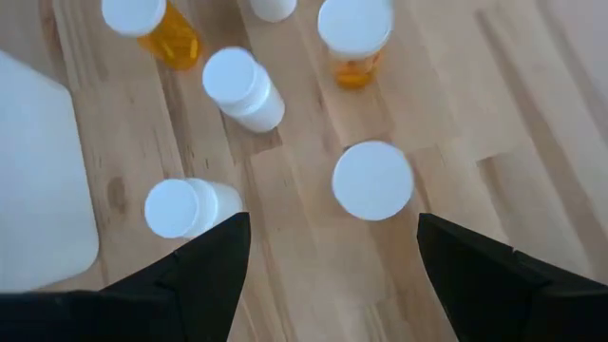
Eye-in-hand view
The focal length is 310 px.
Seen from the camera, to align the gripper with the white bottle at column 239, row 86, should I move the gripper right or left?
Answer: left
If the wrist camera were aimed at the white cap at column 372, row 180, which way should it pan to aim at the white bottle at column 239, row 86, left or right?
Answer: left
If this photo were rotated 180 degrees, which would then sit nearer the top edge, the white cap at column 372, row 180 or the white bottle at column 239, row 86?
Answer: the white cap
